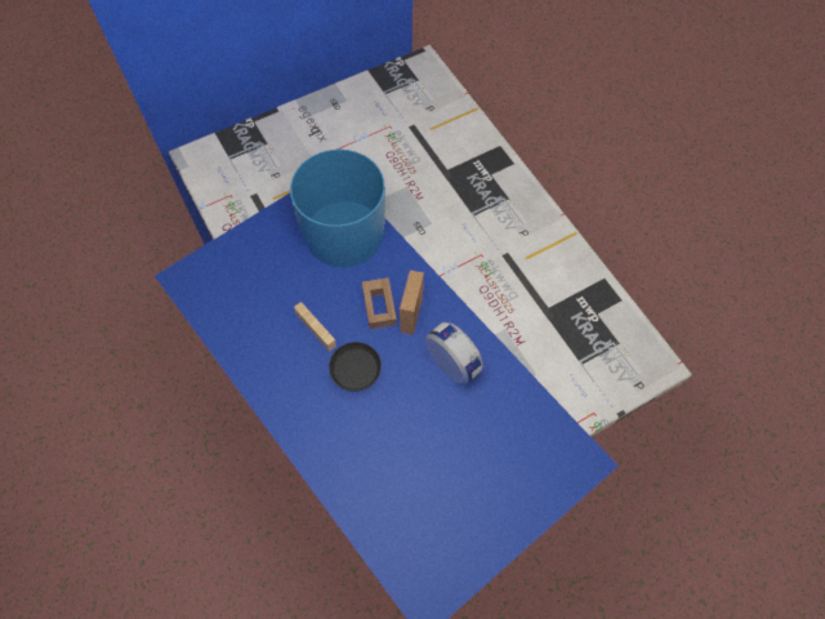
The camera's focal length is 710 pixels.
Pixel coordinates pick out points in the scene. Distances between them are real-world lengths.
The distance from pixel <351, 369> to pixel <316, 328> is 0.077 m.
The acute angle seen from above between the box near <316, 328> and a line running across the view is 49 degrees.
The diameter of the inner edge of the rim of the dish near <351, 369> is 0.072 m.
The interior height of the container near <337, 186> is 0.118 m.
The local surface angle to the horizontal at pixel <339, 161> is 89 degrees.
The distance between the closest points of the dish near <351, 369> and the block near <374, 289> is 0.029 m.
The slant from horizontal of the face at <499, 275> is 0 degrees.
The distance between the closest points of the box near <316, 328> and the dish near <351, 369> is 0.010 m.
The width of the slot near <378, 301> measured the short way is 0.020 m.
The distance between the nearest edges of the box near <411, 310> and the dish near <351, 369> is 0.048 m.
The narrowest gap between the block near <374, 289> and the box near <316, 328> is 0.054 m.
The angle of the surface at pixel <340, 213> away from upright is 90 degrees.
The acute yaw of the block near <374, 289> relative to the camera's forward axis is 11 degrees.
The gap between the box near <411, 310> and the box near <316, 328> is 0.095 m.
